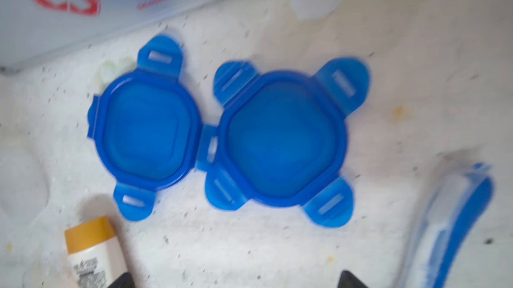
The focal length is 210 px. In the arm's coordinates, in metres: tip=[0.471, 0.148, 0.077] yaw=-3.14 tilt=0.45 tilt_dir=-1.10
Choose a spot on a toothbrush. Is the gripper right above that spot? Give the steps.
Toothbrush: at (446, 241)
Going straight down, the gripper lands at: (254, 226)
Error right in the image ≈ 0.117 m
Error up in the image ≈ 0.005 m, ignoring height (the point only appears below the landing spot because of the viewpoint)
Image right, in the arm's axes = (cos(yaw), sin(yaw)) = (cos(-3.14), sin(-3.14)) = (-1.000, -0.002)
Image up, in the arm's axes = (-sin(yaw), cos(yaw)) = (0.002, -1.000)
Move = error right × image right + error up × image up = 0.117 × (-1.000, -0.002) + 0.005 × (0.002, -1.000) = (-0.117, -0.005) m
Target = tip + move = (0.471, 0.148) + (-0.117, -0.005) = (0.354, 0.143) m
Length of the move = √((-0.117)² + (-0.005)²) = 0.117 m
Lined up (within 0.02 m)? 0.117 ≥ 0.02, so no
